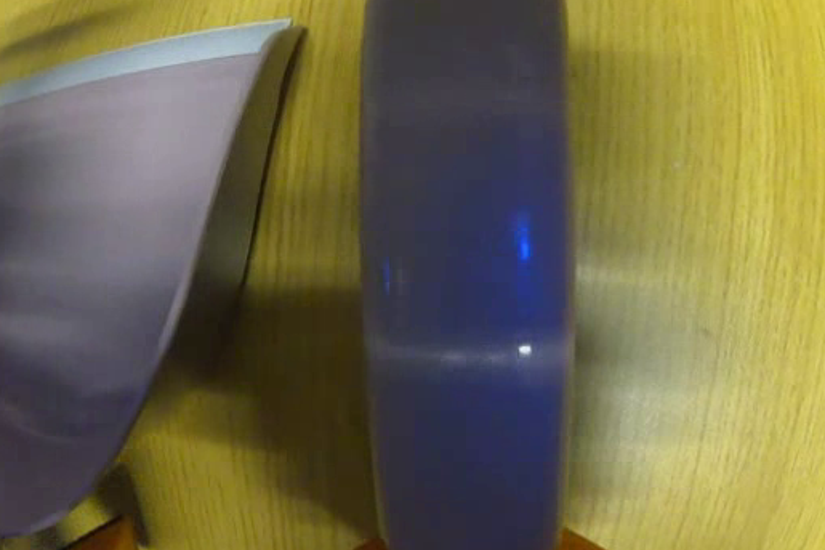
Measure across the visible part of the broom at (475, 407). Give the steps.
True span ≈ 3.5 cm
Endpoints: (369, 407), (566, 407)
Apparent span = 566 − 369 = 197 px
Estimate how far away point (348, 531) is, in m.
0.15
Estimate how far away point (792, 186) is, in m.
0.12
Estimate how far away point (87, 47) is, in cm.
11.6
